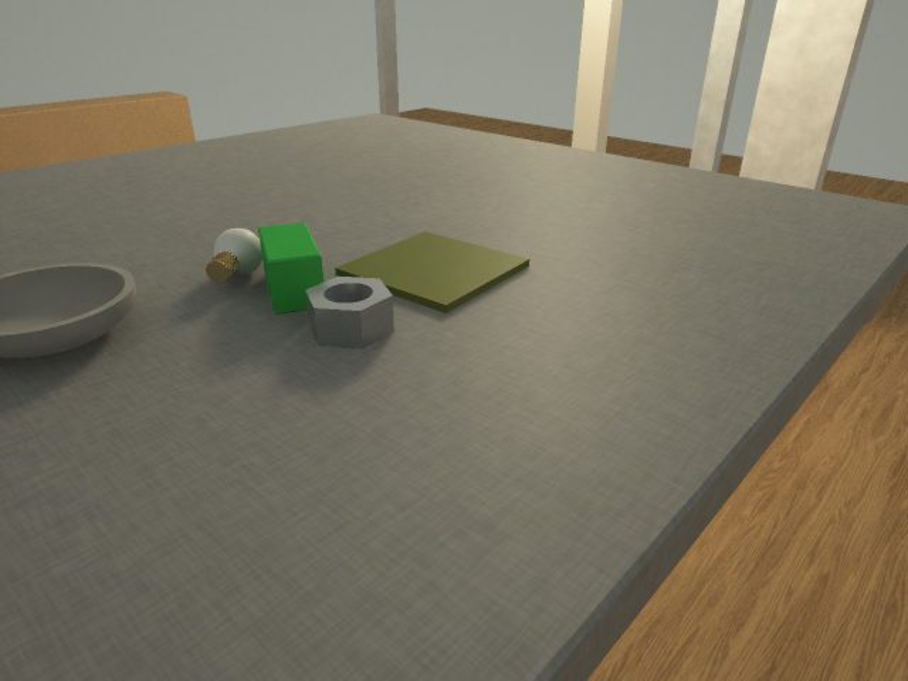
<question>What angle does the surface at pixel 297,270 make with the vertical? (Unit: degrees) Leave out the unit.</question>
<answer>0</answer>
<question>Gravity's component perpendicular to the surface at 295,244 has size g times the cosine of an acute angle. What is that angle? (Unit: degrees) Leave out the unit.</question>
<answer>0</answer>
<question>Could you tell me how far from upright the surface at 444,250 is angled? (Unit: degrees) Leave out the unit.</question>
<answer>90</answer>
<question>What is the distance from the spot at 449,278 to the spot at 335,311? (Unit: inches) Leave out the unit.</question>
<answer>3.6</answer>
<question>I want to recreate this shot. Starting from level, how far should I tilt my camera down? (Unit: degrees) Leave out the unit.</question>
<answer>29</answer>
